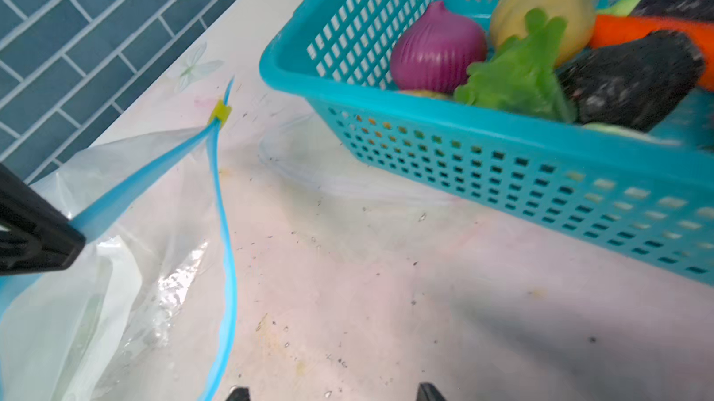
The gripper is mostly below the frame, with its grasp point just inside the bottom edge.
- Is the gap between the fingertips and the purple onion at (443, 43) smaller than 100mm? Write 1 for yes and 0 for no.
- 0
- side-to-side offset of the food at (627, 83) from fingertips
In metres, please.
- 0.168m right.
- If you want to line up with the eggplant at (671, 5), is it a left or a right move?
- Should be right.
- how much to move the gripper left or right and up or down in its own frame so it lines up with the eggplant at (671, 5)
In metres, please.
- It's 0.246m right and 0.125m up.
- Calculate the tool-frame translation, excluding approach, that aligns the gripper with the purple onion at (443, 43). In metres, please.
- Go 0.090m right and 0.103m up.
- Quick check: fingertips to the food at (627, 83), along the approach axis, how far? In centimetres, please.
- I'd say 12.1cm.
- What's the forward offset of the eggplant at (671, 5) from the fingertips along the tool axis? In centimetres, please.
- About 19.4cm, forward only.
